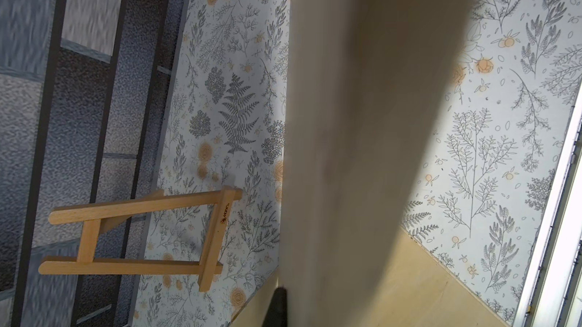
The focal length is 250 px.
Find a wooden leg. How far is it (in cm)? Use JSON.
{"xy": [210, 251], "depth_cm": 45.3}
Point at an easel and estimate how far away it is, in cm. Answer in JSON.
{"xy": [101, 217], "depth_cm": 34.5}
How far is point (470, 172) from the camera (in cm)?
34.6
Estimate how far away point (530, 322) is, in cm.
31.7
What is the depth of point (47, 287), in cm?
48.2
